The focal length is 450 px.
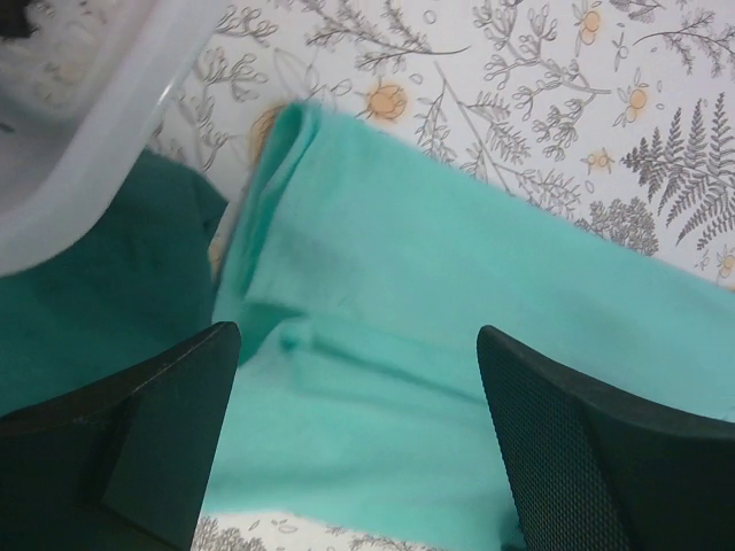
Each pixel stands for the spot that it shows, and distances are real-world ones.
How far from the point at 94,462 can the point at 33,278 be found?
128mm

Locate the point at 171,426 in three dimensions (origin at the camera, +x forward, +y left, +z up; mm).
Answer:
(99, 41, -32)

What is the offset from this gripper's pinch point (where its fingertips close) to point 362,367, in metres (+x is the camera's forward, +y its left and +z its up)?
(0.109, -0.004, -0.032)

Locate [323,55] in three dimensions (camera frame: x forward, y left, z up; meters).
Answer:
(0.217, 0.017, 0.108)

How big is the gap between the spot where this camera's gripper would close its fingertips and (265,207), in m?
0.101

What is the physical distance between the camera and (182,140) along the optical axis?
207 millimetres

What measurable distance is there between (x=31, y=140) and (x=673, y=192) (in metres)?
0.365

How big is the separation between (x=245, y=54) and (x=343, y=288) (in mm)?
124

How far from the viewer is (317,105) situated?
221 mm

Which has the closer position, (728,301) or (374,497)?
(374,497)

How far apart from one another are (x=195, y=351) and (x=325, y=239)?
13.1cm

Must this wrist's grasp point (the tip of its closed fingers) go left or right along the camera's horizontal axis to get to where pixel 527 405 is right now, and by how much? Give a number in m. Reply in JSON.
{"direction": "right", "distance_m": 0.041}

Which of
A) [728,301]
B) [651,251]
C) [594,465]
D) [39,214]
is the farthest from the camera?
[728,301]

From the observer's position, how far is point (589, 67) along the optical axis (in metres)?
0.261

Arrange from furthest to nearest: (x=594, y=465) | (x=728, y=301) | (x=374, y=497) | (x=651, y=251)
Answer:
(x=728, y=301) → (x=651, y=251) → (x=374, y=497) → (x=594, y=465)

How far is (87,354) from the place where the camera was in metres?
0.180

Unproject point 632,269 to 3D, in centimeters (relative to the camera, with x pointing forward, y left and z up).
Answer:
(30.7, -18.8, 0.7)

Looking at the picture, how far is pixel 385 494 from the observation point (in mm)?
286

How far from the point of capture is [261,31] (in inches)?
8.11

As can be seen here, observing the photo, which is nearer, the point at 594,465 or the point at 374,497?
the point at 594,465

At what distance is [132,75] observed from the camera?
109 millimetres

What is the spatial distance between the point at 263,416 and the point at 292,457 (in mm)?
33

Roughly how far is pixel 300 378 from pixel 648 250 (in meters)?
0.251

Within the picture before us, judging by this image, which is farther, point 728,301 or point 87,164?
point 728,301

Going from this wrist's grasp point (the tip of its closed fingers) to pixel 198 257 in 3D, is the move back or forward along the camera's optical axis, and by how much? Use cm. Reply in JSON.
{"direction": "forward", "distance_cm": 4.4}

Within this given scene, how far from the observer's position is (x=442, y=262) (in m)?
0.261

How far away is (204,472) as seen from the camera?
121 millimetres
